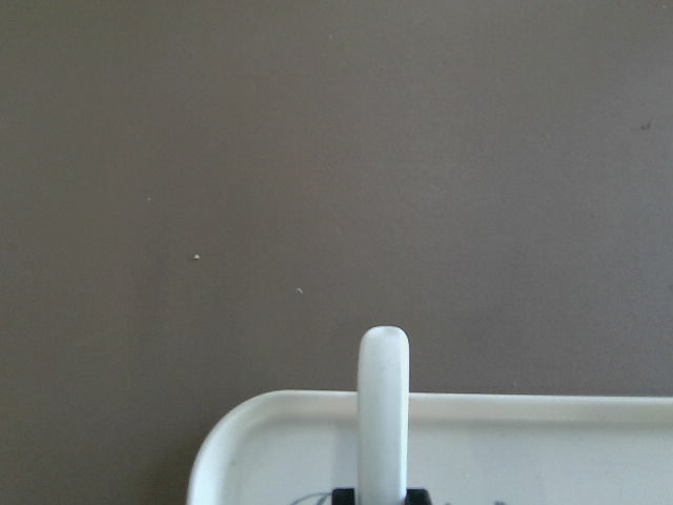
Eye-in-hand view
From the camera, how far is point x=158, y=218?
Roughly 0.241 meters.
How far does point x=197, y=77 lie from the point of view of this shot?
Roughly 0.281 meters.
What depth would a depth sensor at the camera report for point x=489, y=269?
Roughly 0.225 meters.
Find the distance between point x=385, y=432 and point x=489, y=269.
Roughly 0.109 meters.
Is it the case that point x=385, y=432 is closer to the camera than point x=199, y=331?
Yes.
Can you measure point x=199, y=331 to point x=158, y=218?
Roughly 0.064 meters.
Is it point x=404, y=259 or point x=106, y=18 that's closer to the camera?
Point x=404, y=259.
